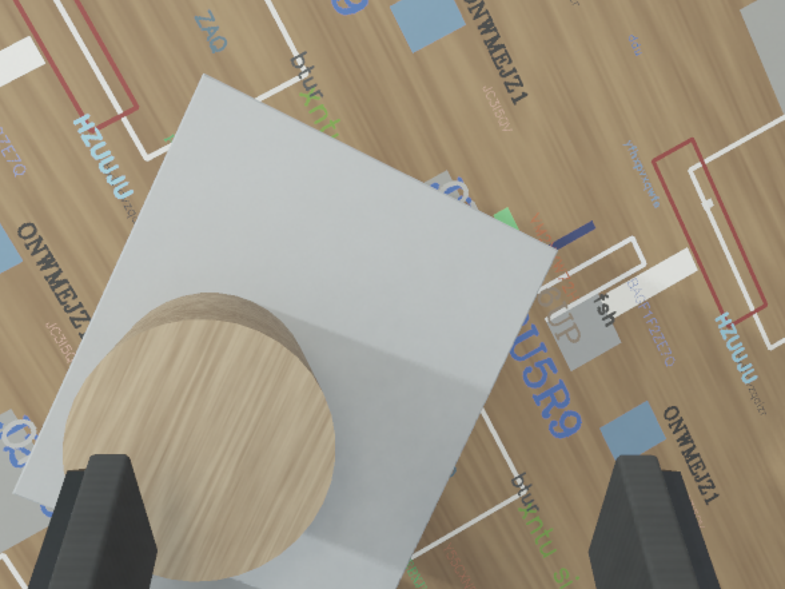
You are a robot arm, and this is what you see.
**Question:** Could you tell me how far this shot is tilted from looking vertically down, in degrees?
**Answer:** 12

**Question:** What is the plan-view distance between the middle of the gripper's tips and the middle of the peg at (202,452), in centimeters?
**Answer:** 2.4

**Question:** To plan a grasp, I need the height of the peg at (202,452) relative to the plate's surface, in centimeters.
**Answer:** 5.2

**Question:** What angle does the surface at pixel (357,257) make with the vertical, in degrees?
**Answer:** 90

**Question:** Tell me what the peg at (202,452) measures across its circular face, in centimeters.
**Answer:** 4.7

